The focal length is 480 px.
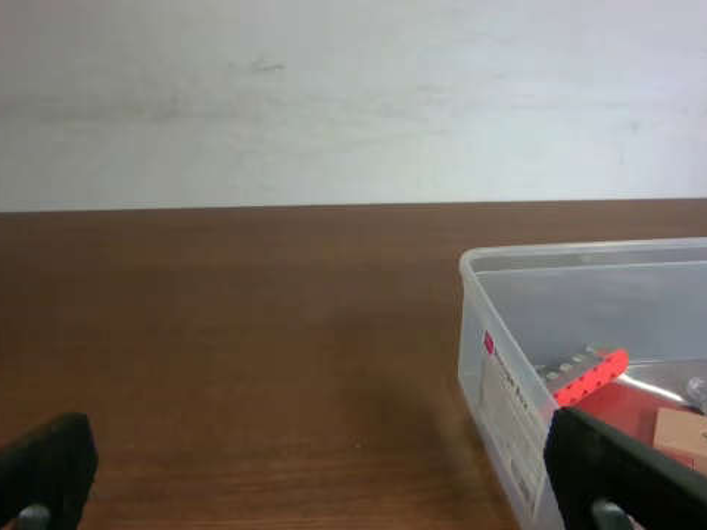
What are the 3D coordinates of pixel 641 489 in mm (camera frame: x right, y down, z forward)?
(41, 32, 71)

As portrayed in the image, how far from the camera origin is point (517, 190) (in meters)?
0.642

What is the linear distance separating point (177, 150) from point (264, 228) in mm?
151

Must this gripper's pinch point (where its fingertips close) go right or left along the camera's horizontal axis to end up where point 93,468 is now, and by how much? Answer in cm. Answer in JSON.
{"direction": "left", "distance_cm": 4.6}

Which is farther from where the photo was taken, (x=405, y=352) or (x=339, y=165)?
(x=339, y=165)

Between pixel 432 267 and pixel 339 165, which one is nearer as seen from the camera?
pixel 432 267

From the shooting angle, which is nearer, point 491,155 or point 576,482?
point 576,482

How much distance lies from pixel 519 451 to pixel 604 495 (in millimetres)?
172

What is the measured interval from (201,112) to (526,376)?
0.489m

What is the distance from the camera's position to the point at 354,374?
35.6 cm

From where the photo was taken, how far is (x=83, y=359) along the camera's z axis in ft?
1.181

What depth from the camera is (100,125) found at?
56.0 cm

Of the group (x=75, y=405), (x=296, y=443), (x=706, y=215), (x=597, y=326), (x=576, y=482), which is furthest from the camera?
(x=706, y=215)

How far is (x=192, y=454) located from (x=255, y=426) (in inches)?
1.69

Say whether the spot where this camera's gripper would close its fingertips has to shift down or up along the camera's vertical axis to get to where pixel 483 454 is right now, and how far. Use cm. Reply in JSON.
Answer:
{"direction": "down", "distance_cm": 8.2}

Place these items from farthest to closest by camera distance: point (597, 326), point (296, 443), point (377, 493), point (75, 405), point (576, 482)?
point (597, 326) → point (75, 405) → point (296, 443) → point (377, 493) → point (576, 482)

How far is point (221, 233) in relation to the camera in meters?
0.556

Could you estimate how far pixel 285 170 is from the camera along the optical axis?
0.604m

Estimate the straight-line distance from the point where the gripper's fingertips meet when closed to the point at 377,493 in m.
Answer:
0.203

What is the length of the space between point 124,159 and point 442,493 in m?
0.527

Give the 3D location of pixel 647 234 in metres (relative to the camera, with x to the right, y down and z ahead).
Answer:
(0.336, -0.035, 0.568)

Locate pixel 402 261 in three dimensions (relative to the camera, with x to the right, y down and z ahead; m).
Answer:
(0.051, -0.004, 0.506)

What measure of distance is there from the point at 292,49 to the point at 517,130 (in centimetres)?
29.0

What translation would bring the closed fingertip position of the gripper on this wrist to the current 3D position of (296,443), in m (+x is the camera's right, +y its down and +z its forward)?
(-0.029, 0.079, 0.205)

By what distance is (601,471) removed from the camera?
80mm

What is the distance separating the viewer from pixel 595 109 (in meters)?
0.599

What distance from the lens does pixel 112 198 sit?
23.75 inches
